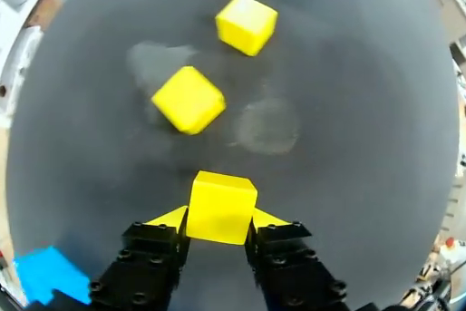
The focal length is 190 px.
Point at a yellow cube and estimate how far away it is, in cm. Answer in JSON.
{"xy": [222, 200], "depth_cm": 9.3}
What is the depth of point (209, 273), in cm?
13.1
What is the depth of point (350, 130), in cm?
12.9
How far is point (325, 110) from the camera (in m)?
0.132
